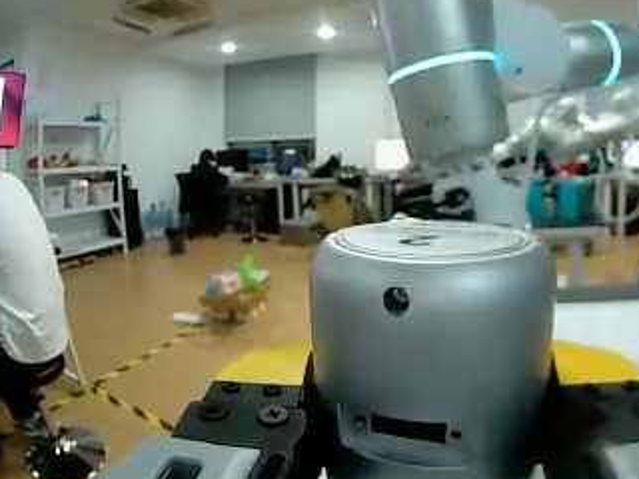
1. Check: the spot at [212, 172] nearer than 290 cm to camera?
no
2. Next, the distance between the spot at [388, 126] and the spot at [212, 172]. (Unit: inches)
95.9 in
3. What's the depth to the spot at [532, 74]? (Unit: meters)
0.339 m
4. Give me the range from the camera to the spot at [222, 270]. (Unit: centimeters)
395.3 cm
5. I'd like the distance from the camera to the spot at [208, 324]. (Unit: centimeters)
270.0 cm
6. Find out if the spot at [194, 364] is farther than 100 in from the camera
no
